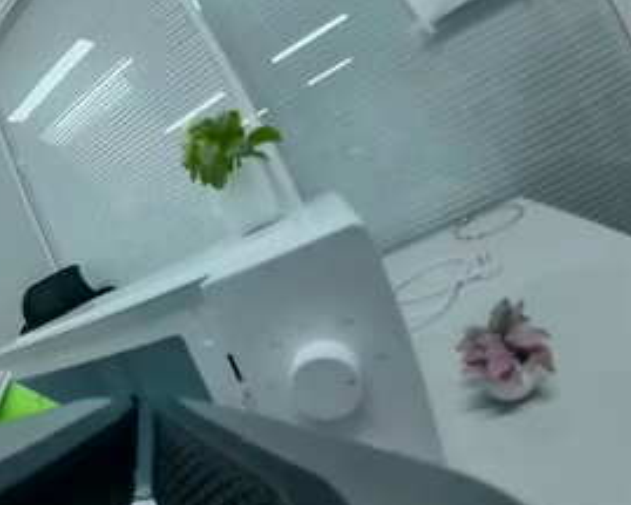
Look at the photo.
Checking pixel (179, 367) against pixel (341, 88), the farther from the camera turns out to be pixel (341, 88).
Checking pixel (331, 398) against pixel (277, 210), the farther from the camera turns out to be pixel (277, 210).
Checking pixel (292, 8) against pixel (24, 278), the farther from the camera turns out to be pixel (24, 278).
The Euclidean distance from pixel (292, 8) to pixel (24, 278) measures 1639 mm.
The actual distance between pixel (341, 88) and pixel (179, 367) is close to 919 mm.
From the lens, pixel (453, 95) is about 953 mm away.
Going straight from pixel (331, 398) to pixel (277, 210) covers 229 mm.
